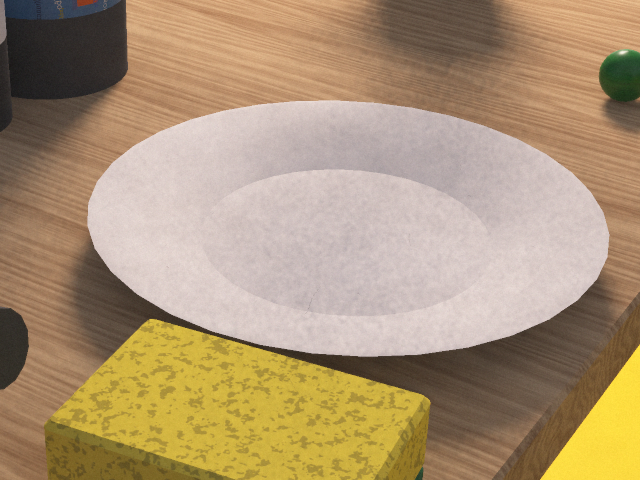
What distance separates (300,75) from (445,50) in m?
0.09

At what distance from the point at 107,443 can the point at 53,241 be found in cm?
17.0

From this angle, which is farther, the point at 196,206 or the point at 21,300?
the point at 196,206

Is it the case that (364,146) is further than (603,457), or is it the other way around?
(603,457)

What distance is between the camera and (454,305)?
491 mm

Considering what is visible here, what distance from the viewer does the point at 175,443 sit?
378mm

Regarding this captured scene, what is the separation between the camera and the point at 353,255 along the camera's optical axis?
525mm

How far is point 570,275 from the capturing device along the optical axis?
49.7 cm

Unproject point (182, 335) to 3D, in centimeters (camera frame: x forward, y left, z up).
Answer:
(42.3, 4.3, -3.0)

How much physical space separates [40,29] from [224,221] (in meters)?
0.15

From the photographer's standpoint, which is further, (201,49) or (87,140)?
(201,49)

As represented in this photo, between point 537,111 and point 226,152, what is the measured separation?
0.17 m

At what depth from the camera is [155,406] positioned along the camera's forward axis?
392 mm

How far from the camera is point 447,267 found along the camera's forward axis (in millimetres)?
520

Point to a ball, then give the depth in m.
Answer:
(621, 75), 0.655 m

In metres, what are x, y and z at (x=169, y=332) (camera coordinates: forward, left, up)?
(0.424, 0.047, -0.029)

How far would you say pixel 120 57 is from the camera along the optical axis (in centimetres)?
66.3

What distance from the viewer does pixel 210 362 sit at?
411 millimetres
